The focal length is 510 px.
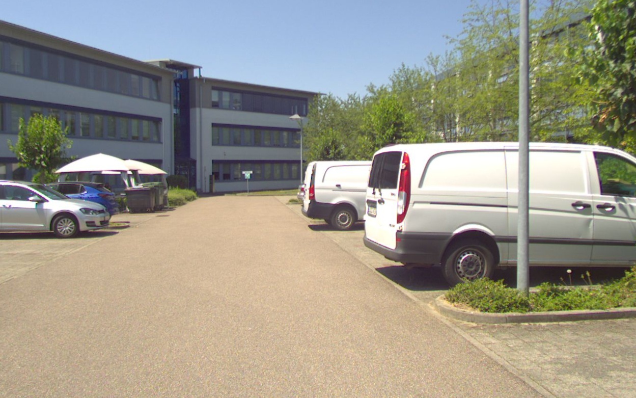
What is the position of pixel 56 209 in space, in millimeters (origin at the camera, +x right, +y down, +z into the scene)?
(-6714, 263, 12661)

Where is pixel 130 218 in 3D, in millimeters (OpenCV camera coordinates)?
(-7842, 805, 20792)

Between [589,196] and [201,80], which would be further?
[201,80]

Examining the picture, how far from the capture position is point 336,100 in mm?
45954

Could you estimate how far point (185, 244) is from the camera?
1173 cm

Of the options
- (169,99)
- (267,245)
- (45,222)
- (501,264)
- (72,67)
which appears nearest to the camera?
(501,264)

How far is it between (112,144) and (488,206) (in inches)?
1274

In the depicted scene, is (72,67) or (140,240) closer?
(140,240)

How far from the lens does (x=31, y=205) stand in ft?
41.1

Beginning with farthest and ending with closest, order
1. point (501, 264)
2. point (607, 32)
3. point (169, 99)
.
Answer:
point (169, 99), point (501, 264), point (607, 32)

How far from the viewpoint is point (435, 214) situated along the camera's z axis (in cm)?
645

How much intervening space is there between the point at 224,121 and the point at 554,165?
134 feet

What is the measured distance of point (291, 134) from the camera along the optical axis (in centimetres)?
5174

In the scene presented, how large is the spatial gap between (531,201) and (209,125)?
131 feet

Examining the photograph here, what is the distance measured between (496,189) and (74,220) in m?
10.5

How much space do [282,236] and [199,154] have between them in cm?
3226

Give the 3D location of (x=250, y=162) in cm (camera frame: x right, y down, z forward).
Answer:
(-639, -337, 4773)

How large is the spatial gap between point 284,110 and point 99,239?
39.2 meters

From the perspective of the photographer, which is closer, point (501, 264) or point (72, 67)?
point (501, 264)

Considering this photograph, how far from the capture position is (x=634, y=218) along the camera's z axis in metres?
6.97

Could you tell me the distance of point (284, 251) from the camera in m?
10.3

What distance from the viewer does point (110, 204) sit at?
16.8 metres

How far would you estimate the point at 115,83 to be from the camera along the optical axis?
34.6 meters
